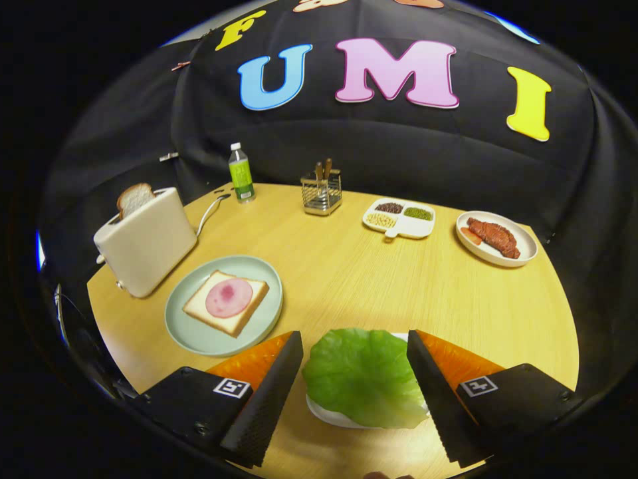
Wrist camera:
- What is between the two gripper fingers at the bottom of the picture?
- It is a green lettuce leaf.
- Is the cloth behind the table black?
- Yes, it's black.
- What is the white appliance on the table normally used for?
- It is used for toasting slices of bread.
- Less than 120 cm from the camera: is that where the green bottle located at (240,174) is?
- yes
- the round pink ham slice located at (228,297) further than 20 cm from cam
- yes
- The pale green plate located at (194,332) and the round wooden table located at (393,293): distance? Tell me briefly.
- Best guess: 30.8 cm.
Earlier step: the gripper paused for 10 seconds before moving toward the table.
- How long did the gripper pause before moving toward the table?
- The gripper paused for 10 seconds.
